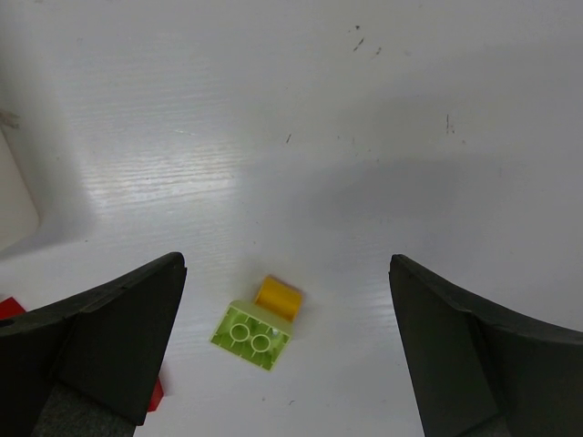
Prompt: Camera distance of pixel (233, 298)? Roughly is fine.
Response: 275 millimeters

Prompt: Let me know the depth of pixel (264, 221). Roughly is fine.
Response: 266 millimeters

Prompt: So how far away from us is pixel (189, 198) in this picture? Roughly is fine.
Response: 261 millimeters

Prompt: Pixel (394, 231) farther than pixel (130, 371) by? Roughly is fine.
Response: 167 millimeters

Prompt: How far into the scene is pixel (124, 386), counting from the camera? Roughly is fine.
Response: 100 millimeters

Prompt: Does the gap between the lens and pixel (230, 266) exceed 100 millimeters? (Y/N)
Response: Y

Prompt: Give the 3D distance separating pixel (230, 266) and pixel (233, 298). Roughly is fine.
Response: 26 millimeters

Prompt: Can you estimate how far pixel (264, 221) is from pixel (394, 231)? Roughly is fine.
Response: 98 millimeters

